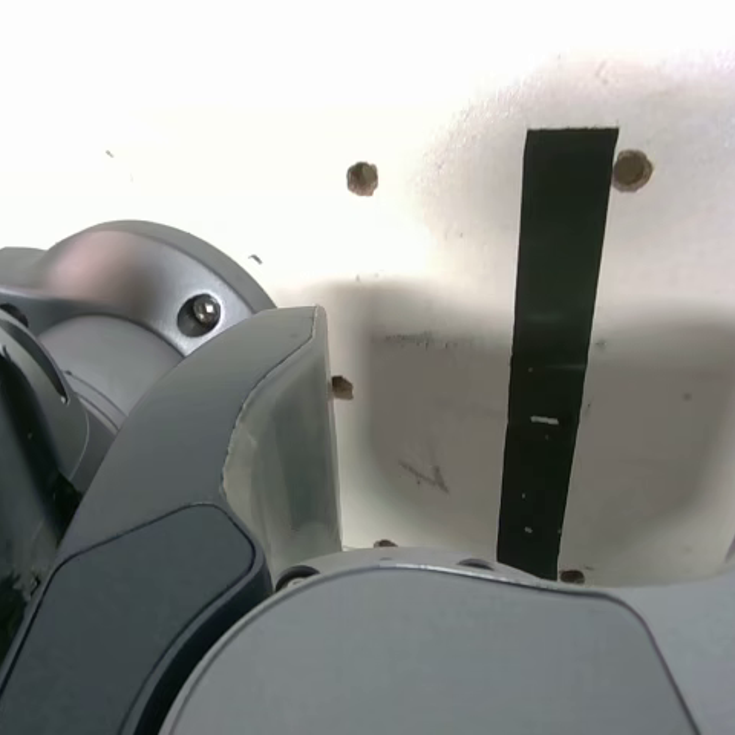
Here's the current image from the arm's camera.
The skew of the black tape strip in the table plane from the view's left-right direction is 87°.
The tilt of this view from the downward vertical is 33°.
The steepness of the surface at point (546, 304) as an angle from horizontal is 0°.
